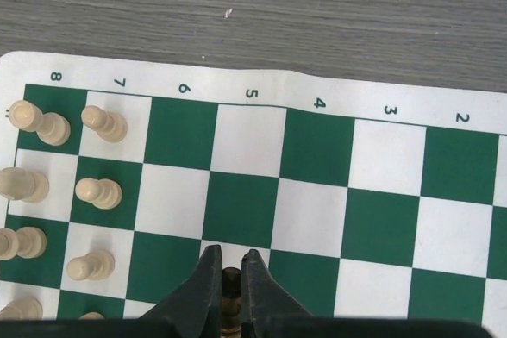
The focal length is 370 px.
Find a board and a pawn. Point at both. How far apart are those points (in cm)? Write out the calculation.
Board: pixel (411, 196), depth ≈ 19.3 cm
Pawn: pixel (48, 124), depth ≈ 19.3 cm
Gap across the image ≈ 19.3 cm
Depth gap = 19.3 - 19.3 = 0.0 cm
Total distance = sqrt(gap across the image^2 + depth gap^2) = sqrt(19.3^2 + 0.0^2) = 19.3 cm
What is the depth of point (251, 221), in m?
0.198
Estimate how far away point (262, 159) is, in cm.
19.9
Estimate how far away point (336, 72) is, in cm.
20.0
